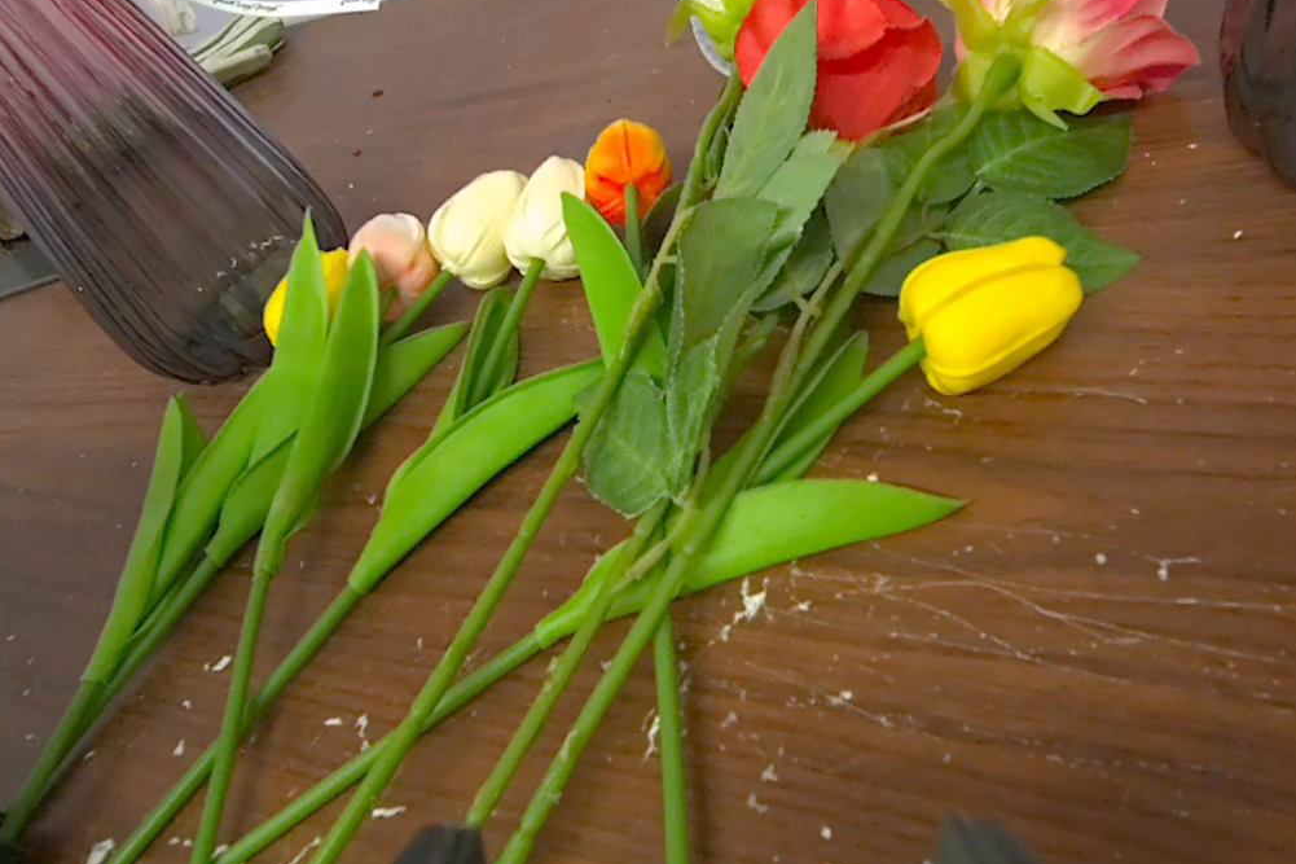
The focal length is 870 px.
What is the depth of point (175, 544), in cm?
30.7
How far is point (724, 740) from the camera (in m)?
0.205
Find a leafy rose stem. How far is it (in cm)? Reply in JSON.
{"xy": [394, 749], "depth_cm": 22.9}
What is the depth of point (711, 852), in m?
0.190
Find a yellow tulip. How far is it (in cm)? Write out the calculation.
Position in the image: (989, 301)
Edges: (921, 338), (1072, 272)
Size in pixels = √((1072 − 921)² + (338 − 272)²) = 165 px
True size ≈ 4.1 cm
Distance = focal length × true size ÷ size in pixels = 870 × 4.1 ÷ 165 = 21.6 cm
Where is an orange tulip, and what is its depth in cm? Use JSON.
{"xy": [627, 161], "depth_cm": 32.4}
